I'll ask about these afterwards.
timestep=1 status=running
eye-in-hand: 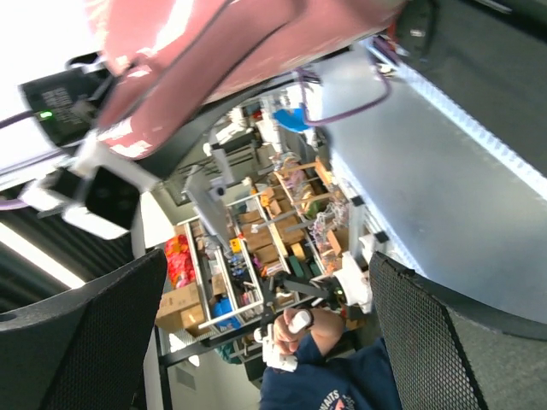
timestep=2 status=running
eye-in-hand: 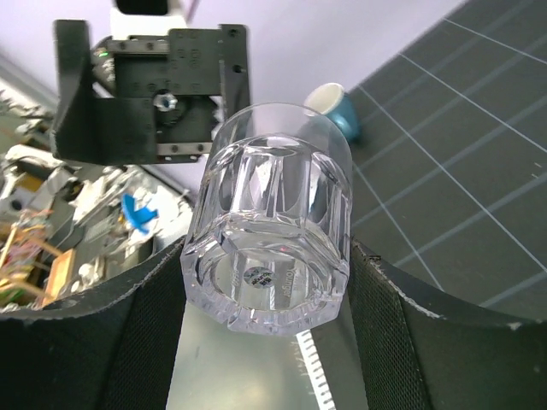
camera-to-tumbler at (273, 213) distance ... 12.3 cm
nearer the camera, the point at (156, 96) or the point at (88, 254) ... The point at (156, 96)
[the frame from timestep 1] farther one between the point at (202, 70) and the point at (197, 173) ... The point at (197, 173)
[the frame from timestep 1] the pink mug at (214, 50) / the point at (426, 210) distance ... 52.9 cm
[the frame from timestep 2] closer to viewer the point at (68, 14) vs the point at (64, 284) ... The point at (68, 14)
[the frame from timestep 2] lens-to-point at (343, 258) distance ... 12.4 cm
